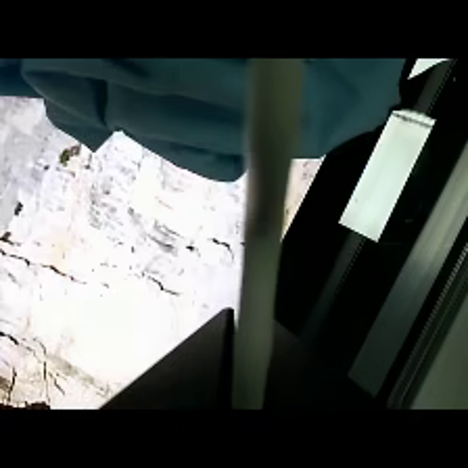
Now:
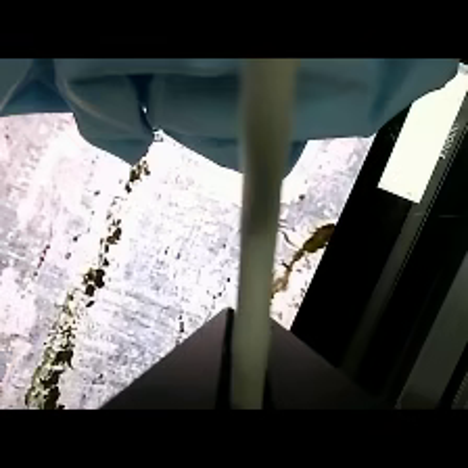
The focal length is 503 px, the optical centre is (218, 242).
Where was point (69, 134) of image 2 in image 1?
[25, 110]
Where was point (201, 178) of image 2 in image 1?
[148, 162]
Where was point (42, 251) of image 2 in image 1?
out of view
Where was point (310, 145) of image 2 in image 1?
hidden
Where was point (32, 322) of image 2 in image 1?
out of view
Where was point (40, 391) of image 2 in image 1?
out of view
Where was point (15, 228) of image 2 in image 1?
out of view
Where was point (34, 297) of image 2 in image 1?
out of view
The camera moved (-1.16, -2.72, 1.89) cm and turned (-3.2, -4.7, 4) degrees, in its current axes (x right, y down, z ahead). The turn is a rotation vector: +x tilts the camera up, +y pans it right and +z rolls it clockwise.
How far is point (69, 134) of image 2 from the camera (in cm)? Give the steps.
Match in image 1: (25, 110)
Lens distortion: small
Corrected for the turn = (25, 110) rotated by (3.2, 4.7, -4) degrees = (59, 96)
Disparity in y = 96 - 134 = -38 px
Pixels from centre = 96 - 242 = -146 px
Depth = (focal length * move down - pixels from centre * move ahead) / disparity = (503 * (-2.72) - (-146) * 1.89) / (-38) = (-1368.16 - (-275.94)) / (-38) = -1092.22 / (-38) = 28.7 cm
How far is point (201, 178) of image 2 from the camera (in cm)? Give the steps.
Match in image 1: (148, 162)
Lens distortion: small
Corrected for the turn = (148, 162) rotated by (3.2, 4.7, -4) degrees = (183, 137)
Disparity in y = 137 - 178 = -41 px
Pixels from centre = 137 - 242 = -105 px
Depth = (focal length * move down - pixels from centre * move ahead) / disparity = (503 * (-2.72) - (-105) * 1.89) / (-41) = (-1368.16 - (-198.45)) / (-41) = -1169.71 / (-41) = 28.5 cm
